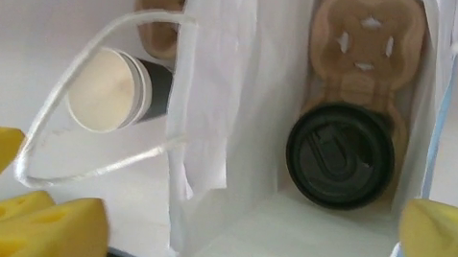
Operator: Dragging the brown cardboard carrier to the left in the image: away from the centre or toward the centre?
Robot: toward the centre
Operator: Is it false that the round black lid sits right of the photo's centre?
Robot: no
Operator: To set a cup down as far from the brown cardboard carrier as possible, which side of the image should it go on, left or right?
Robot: left
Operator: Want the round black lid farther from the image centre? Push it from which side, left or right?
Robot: left
